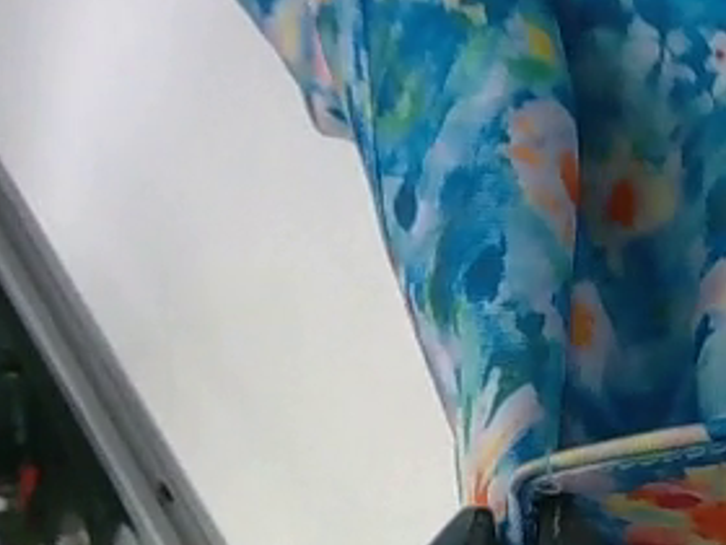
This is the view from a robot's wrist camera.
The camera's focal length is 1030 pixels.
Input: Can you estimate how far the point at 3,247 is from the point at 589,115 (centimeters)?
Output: 38.1 cm
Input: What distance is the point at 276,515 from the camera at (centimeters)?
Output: 37.3 cm
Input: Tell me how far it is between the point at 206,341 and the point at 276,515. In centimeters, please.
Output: 7.4 cm
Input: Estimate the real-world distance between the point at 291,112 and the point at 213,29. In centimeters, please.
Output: 5.6 cm
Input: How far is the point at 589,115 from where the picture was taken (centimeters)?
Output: 24.5 cm
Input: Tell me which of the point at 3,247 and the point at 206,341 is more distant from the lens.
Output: The point at 3,247
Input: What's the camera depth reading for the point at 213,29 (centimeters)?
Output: 39.0 cm
